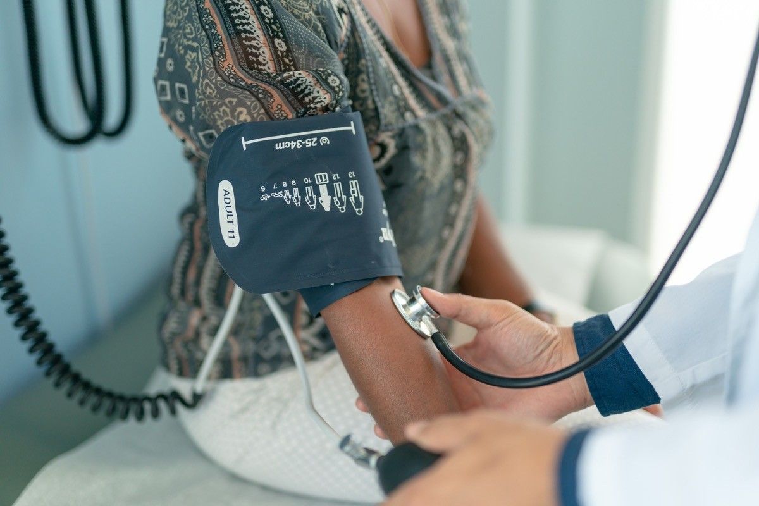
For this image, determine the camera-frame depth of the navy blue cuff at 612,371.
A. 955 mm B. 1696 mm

A

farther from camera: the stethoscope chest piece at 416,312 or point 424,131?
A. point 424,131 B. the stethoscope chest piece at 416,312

A

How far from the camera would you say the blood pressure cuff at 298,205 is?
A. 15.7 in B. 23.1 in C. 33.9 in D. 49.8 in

C

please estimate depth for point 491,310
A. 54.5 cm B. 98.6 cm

B

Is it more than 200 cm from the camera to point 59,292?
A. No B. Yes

A

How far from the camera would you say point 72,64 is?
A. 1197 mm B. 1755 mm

A

